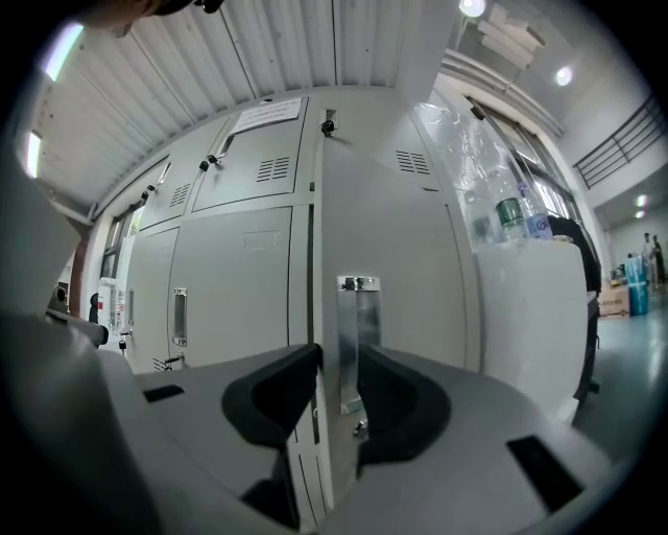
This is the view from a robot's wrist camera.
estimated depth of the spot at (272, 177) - 28 cm
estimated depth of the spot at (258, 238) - 25 cm
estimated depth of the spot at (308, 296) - 23 cm
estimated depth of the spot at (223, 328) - 22 cm
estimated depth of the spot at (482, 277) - 22 cm
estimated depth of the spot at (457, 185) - 28 cm
